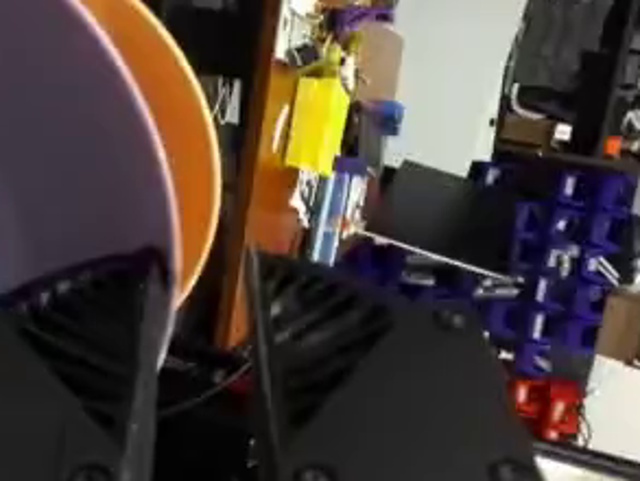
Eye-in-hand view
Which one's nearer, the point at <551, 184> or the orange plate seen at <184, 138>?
The orange plate seen at <184, 138> is closer.
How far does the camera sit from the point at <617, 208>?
About 13.5 ft.
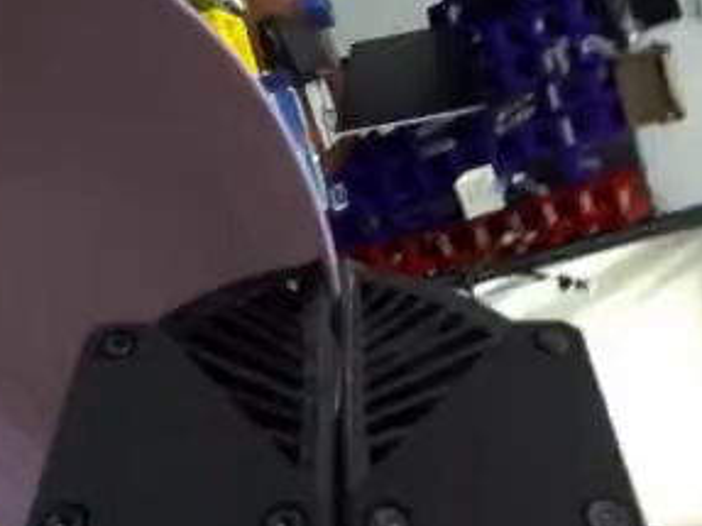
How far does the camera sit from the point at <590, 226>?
About 14.4 ft.
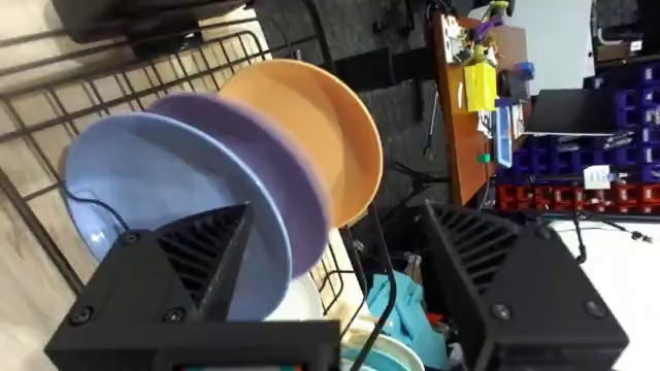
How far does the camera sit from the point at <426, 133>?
About 11.1 ft.
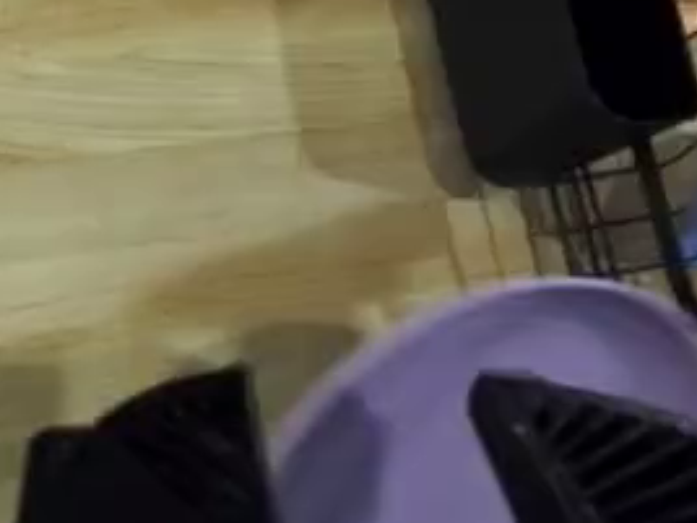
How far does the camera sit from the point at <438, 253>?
About 1.7 ft.
